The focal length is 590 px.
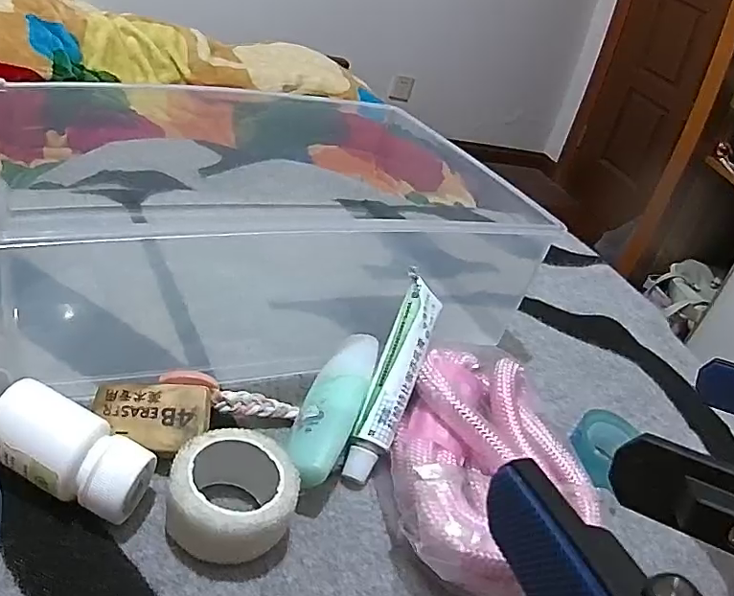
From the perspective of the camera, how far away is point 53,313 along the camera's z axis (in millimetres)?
164

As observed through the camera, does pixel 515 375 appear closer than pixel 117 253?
No

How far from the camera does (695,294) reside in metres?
1.45

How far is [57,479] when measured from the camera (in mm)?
145

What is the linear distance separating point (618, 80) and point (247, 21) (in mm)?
1484

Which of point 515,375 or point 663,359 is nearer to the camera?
point 515,375

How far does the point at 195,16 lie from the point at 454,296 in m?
1.66

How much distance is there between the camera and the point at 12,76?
586mm

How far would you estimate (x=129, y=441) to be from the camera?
0.16m

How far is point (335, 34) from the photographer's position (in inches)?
72.11

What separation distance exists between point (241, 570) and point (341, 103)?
0.28 m

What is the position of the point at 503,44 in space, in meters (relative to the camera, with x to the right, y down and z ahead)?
(0.572, -0.977, 2.128)

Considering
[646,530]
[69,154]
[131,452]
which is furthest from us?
[69,154]

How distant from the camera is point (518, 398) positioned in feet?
0.79

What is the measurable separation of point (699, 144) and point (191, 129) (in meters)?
1.38

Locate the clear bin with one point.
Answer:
[245,291]

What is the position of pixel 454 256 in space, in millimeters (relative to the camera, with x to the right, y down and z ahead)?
(36, -17, 241)

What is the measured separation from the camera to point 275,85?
84.6 cm
